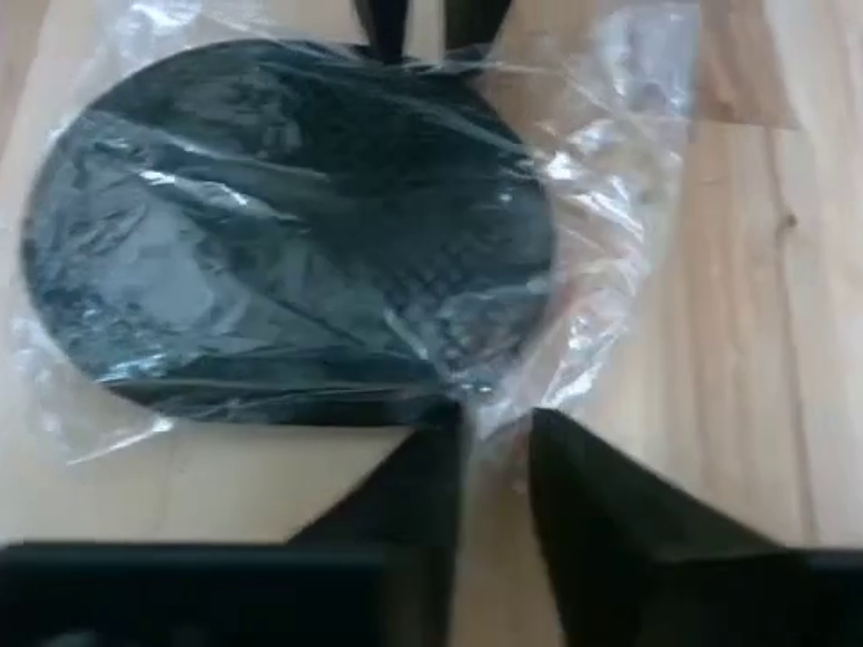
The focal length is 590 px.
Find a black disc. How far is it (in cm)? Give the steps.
Location: (286, 245)
Edge pixels: (28, 223), (553, 240)
Size in pixels = √((553 − 28)² + (240 − 223)²) = 525 px
True size ≈ 10.2 cm
Distance = focal length × true size ÷ size in pixels = 590 × 10.2 ÷ 525 = 11.5 cm
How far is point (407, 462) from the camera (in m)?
0.079
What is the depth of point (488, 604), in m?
0.102
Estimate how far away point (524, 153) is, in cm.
12.4
